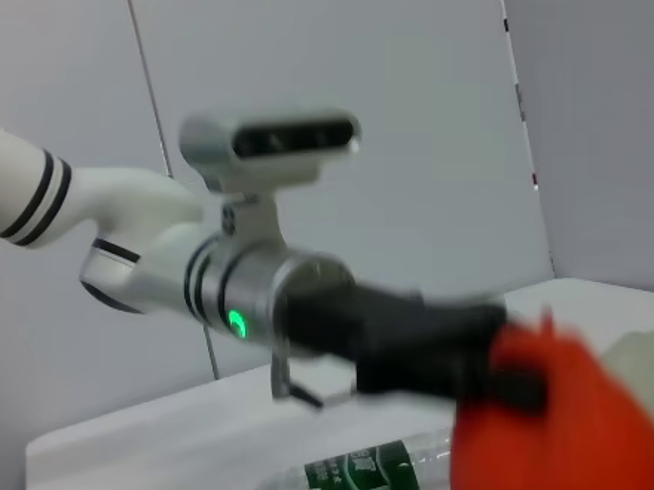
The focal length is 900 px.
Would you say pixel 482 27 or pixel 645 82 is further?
pixel 482 27

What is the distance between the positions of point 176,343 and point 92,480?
0.217 metres

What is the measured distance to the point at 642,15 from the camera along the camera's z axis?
0.819m

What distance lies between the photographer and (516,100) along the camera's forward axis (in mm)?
1023

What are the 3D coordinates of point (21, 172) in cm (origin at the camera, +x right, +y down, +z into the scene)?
(-18.7, -4.4, 55.7)

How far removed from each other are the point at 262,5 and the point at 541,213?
402 millimetres

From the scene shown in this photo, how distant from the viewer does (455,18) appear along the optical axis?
988mm

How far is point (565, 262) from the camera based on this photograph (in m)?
1.034

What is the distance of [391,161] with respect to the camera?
0.979 m

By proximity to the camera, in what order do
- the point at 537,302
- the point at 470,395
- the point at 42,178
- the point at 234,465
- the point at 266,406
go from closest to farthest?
the point at 470,395, the point at 42,178, the point at 234,465, the point at 266,406, the point at 537,302

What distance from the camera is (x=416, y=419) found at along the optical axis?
0.694m

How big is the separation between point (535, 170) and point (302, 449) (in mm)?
501

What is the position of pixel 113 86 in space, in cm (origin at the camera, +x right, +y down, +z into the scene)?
(-20.5, -15.3, 86.9)

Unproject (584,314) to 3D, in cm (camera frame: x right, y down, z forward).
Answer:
(25.2, 6.7, 87.9)

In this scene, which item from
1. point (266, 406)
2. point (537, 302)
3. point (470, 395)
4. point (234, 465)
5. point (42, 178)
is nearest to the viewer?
point (470, 395)

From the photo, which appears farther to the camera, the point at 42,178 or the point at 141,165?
the point at 141,165

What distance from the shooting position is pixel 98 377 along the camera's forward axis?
35.04 inches

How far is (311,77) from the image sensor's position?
93.9 cm

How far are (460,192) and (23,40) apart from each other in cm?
48.2

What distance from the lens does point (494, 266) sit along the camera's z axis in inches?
40.62

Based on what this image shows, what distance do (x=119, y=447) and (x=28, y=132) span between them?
0.303m

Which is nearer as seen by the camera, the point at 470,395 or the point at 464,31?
the point at 470,395

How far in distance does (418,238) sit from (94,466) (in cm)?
42.7
